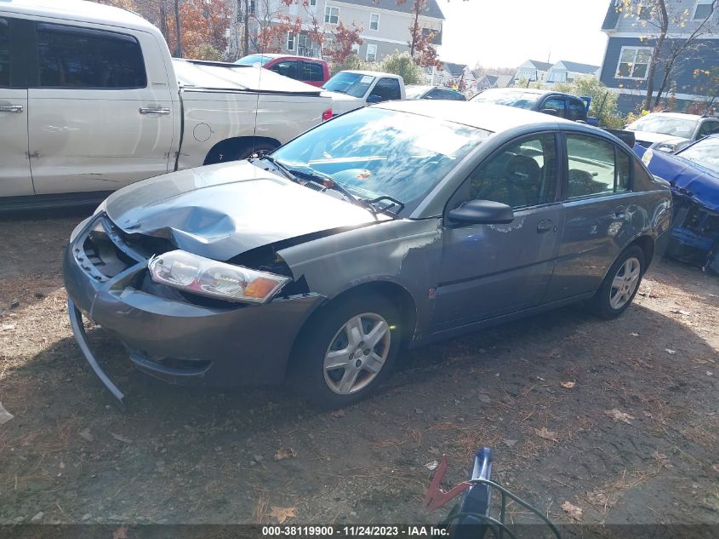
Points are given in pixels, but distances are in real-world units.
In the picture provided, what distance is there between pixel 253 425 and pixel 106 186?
3.91 metres

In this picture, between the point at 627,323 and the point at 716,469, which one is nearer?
the point at 716,469

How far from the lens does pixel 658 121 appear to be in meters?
14.1

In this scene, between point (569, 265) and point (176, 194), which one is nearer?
point (176, 194)

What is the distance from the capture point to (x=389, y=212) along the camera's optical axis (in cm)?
358

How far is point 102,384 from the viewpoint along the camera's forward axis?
10.5ft

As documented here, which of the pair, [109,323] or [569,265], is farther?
[569,265]

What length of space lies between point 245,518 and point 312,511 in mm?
302

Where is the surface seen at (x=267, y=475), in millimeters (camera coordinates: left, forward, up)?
(446, 2904, -1000)

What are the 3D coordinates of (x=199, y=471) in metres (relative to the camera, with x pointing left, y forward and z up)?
(0.77, 2.87, -0.97)

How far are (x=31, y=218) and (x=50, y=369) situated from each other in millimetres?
3238

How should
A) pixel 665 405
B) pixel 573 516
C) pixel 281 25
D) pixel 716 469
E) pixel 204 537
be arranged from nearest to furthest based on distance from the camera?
pixel 204 537
pixel 573 516
pixel 716 469
pixel 665 405
pixel 281 25

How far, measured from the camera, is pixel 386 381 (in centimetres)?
390

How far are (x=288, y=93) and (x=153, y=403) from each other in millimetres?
4677

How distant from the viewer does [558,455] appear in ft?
11.1

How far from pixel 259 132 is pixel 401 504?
503 centimetres

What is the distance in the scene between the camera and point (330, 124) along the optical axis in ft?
15.6

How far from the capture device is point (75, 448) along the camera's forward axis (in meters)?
2.92

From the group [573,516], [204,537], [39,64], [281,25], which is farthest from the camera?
[281,25]

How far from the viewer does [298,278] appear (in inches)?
119

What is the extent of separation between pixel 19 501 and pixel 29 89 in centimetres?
416

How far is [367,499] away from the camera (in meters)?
2.83

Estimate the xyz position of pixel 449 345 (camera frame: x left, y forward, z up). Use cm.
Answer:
(-69, 455, -58)
